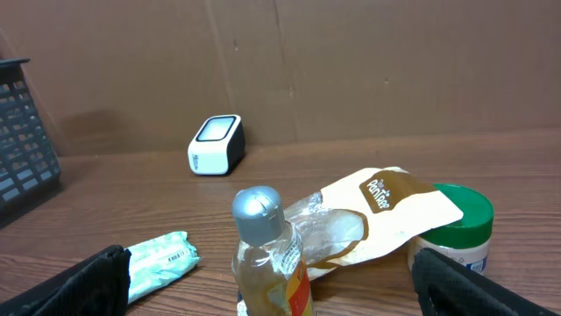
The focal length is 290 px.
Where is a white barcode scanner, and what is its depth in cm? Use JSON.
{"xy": [216, 144], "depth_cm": 55.3}
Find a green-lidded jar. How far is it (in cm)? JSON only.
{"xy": [456, 223], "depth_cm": 23.1}
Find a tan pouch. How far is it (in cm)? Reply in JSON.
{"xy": [385, 211], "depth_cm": 27.5}
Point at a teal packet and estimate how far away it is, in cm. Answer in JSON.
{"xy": [162, 260], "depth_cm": 34.3}
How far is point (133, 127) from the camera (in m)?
0.780
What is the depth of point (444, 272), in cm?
7.8
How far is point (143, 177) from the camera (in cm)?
63.1
